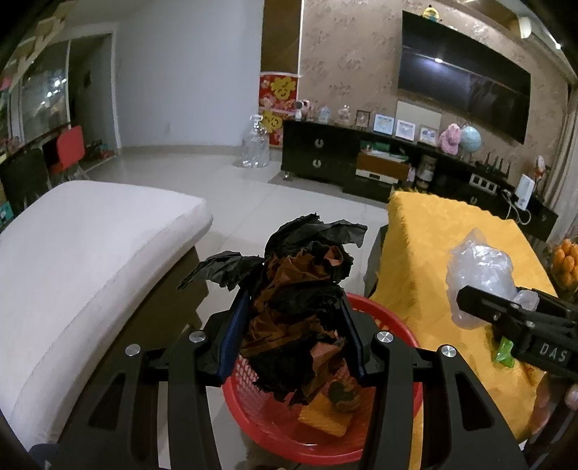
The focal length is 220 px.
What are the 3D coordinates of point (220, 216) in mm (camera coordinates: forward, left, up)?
(1163, 372, 133)

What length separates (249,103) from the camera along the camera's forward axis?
1.718 meters

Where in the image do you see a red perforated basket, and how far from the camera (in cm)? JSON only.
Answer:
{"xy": [390, 318], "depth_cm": 23.9}

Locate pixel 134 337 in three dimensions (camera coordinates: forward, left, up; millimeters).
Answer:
(308, 282, -177)

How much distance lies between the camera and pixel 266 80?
1515mm

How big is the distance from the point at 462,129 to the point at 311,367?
1705 mm

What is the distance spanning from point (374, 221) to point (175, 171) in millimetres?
1639

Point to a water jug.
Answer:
[257, 145]

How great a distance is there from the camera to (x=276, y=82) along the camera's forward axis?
1.509m

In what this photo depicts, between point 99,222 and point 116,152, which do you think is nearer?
point 99,222

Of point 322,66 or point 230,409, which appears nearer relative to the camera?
point 230,409

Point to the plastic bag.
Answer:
[481,268]

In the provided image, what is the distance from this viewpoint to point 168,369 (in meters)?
0.060

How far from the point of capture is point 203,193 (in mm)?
1376

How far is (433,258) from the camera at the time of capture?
1.154 feet

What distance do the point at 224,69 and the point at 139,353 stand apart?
7.474 feet

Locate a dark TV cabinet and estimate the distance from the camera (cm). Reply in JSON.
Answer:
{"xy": [325, 152], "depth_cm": 135.0}

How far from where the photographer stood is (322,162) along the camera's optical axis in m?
1.391

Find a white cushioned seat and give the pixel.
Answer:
(83, 253)

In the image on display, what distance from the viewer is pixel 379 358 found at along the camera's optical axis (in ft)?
0.226

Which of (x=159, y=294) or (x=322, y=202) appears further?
(x=322, y=202)

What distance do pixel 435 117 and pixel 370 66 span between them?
2.078ft
